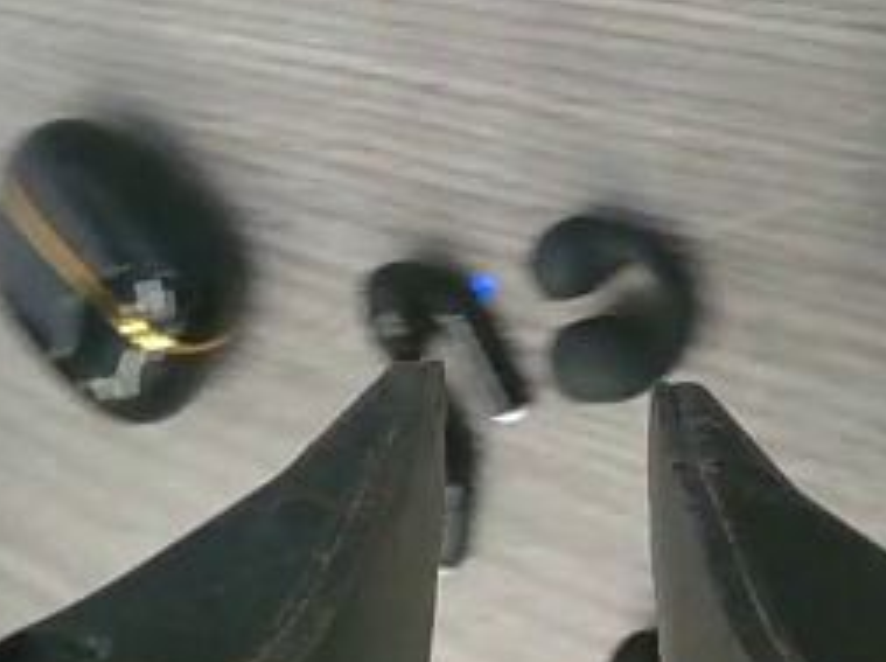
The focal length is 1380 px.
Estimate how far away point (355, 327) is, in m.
0.231
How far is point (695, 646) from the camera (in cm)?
9.7
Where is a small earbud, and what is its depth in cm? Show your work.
Location: (611, 359)
Opposite edges: (601, 214), (634, 394)
Apparent size = √((634 - 601)² + (394 - 214)²) = 183 px
Physical size ≈ 2.5 cm
Depth = focal length × physical size / apparent size = 1380 × 2.5 / 183 = 18.9 cm
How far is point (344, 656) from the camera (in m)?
0.084
